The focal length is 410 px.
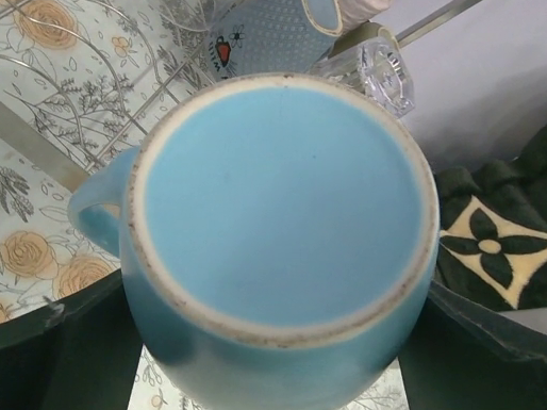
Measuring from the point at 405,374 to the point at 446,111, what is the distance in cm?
57.8

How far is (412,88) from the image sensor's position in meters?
0.332

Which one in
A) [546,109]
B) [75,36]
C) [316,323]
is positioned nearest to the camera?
[316,323]

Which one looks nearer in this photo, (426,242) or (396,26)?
(426,242)

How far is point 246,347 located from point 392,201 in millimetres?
41

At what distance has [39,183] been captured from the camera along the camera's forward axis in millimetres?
256

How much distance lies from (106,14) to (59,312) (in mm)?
293

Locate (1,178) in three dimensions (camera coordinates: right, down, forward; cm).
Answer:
(-15.9, -1.6, 24.2)

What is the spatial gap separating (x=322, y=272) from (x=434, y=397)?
0.052m

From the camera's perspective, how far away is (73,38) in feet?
0.970

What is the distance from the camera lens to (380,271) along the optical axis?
78 mm

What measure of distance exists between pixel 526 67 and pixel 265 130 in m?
0.580

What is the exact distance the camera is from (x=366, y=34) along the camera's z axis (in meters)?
0.406

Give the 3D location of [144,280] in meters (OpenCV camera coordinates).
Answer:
(-0.024, 0.014, 0.077)

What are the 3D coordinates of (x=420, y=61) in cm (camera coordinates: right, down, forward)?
(20.8, -20.3, 58.5)

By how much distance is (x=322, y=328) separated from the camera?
0.236 feet

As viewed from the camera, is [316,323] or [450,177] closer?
[316,323]

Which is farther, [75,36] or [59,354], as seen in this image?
[75,36]

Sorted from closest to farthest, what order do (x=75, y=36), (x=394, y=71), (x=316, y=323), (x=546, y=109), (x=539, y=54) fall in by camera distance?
1. (x=316, y=323)
2. (x=75, y=36)
3. (x=394, y=71)
4. (x=539, y=54)
5. (x=546, y=109)

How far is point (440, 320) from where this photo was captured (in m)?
0.097

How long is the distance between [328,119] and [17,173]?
22.7 centimetres

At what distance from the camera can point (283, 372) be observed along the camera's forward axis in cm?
7.6

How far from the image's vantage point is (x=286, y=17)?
10.48 inches
